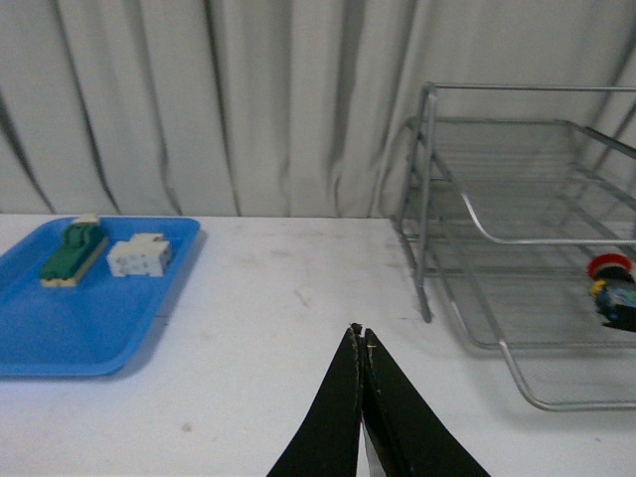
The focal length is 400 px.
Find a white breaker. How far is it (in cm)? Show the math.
Pixel: (146, 253)
Opposite edges: (107, 255), (171, 255)
Apparent size = 171 − 107 = 64 px
Physical size ≈ 8.7 cm
Depth = focal length × physical size / apparent size = 400 × 8.7 / 64 = 54.4 cm
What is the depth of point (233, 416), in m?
0.39
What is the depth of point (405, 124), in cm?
61.5
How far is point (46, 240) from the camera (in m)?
0.63
